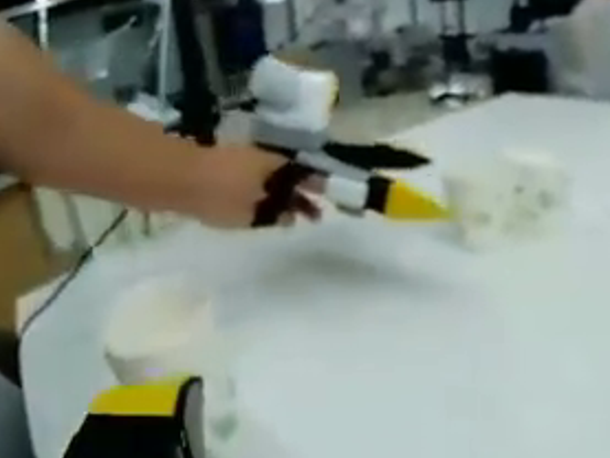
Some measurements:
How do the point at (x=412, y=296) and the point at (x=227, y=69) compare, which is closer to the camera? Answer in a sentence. When the point at (x=412, y=296) and the point at (x=227, y=69) are compared by distance to the camera, the closer is the point at (x=412, y=296).
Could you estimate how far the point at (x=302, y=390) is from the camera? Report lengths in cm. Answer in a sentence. The picture puts the point at (x=302, y=390) at a depth of 32.3 cm.
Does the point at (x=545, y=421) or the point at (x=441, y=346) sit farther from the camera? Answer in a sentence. Of the point at (x=545, y=421) and the point at (x=441, y=346), the one with the larger depth is the point at (x=441, y=346).
